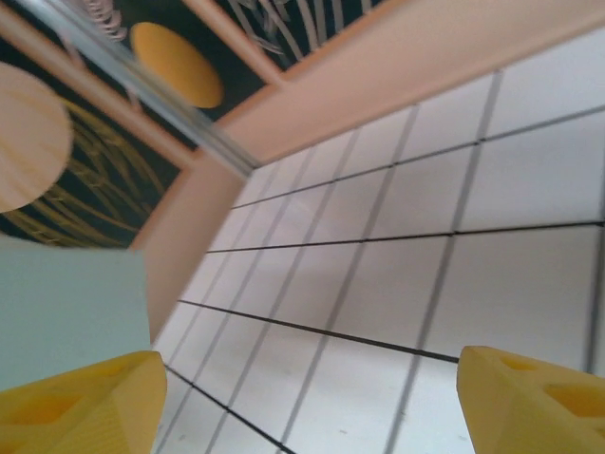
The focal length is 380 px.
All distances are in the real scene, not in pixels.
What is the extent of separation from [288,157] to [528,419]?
639 millimetres

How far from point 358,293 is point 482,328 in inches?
4.84

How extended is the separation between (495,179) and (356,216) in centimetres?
15.2

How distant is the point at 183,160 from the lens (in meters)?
0.771

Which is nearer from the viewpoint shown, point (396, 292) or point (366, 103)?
point (396, 292)

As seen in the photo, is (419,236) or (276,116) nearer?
(419,236)

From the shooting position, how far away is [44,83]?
638mm

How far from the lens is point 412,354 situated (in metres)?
0.267

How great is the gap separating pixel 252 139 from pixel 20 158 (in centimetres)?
39.8

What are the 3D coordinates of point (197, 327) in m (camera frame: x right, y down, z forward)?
(-0.156, 0.148, 0.551)

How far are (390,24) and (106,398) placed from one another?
46.7 centimetres

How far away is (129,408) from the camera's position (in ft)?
0.252

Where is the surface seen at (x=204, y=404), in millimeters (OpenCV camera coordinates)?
(-111, 201, 421)

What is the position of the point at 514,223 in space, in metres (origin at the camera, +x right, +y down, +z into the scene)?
(0.152, -0.002, 0.268)

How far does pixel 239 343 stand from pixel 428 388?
0.254 meters

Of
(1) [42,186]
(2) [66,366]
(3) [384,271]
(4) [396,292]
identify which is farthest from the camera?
(1) [42,186]

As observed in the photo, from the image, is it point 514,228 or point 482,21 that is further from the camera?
point 482,21

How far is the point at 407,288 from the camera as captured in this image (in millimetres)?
306

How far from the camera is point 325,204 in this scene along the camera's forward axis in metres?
0.482

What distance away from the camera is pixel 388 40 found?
0.446 meters

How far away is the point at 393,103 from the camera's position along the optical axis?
0.511 m

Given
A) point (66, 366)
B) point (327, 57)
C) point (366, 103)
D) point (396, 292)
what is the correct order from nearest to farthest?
1. point (66, 366)
2. point (396, 292)
3. point (327, 57)
4. point (366, 103)

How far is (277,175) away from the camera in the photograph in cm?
66.4
